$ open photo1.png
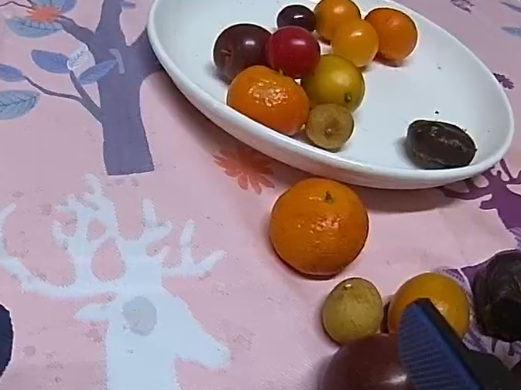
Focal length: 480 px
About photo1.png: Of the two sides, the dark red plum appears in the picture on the right.
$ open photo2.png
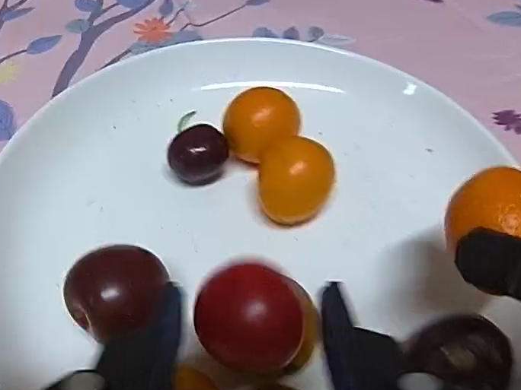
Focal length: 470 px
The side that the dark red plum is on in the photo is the left.
